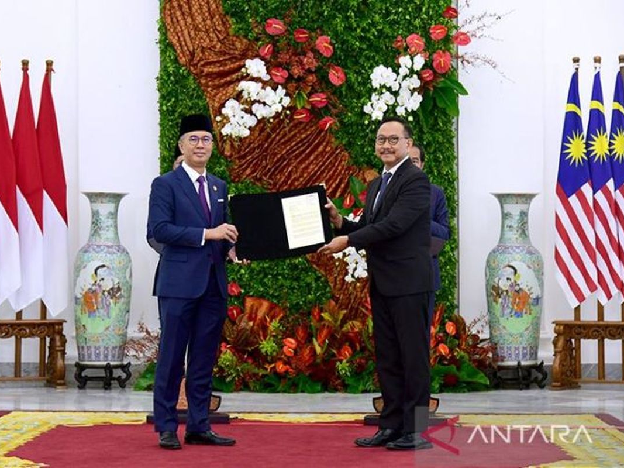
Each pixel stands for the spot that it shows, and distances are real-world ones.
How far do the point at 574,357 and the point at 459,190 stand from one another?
5.33ft

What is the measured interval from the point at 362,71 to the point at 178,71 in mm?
1468

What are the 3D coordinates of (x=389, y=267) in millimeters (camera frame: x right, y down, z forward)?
(389, 168, 6544)

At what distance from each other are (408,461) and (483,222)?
15.7 feet

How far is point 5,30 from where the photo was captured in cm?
1071

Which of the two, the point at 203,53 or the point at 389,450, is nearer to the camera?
the point at 389,450

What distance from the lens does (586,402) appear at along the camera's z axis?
30.0ft

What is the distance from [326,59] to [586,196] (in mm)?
2296

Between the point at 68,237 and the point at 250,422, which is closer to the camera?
the point at 250,422

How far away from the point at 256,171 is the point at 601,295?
287 cm

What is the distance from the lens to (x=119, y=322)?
32.7ft

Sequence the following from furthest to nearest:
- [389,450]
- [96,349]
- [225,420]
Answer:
[96,349]
[225,420]
[389,450]

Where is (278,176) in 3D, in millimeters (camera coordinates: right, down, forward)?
(-270, -458, 10413)

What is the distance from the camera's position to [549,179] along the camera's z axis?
1070 centimetres

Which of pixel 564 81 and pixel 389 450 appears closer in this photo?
pixel 389 450

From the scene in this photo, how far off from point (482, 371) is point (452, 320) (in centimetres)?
45

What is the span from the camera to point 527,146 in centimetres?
1064

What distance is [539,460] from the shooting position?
617cm

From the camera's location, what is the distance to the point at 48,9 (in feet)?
35.2

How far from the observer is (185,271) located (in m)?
6.58

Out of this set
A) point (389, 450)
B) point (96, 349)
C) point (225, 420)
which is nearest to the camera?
point (389, 450)

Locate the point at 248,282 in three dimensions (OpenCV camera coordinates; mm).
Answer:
(-505, 382, 10381)

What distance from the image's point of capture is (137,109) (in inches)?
422
